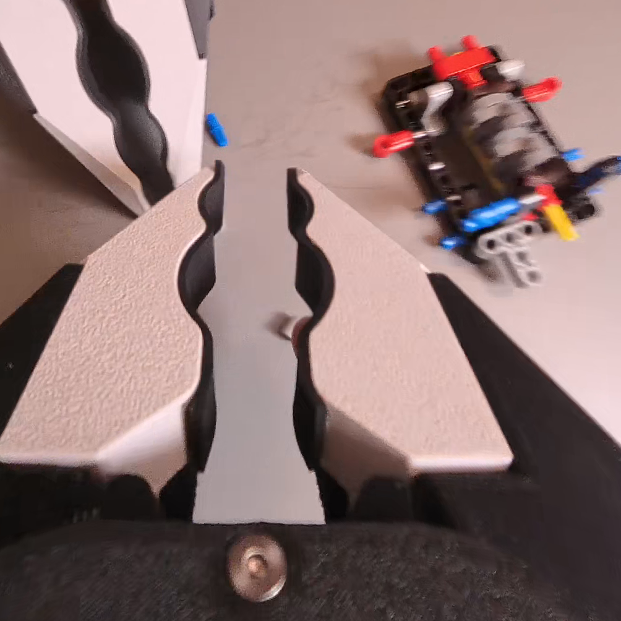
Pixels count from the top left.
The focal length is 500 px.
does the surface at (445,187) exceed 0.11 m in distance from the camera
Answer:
yes
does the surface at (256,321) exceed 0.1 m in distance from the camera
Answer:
yes
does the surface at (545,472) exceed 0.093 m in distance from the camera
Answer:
no
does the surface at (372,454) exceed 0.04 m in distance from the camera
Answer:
yes
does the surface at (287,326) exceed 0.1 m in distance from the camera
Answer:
yes
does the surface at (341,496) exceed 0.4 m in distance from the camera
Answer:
no
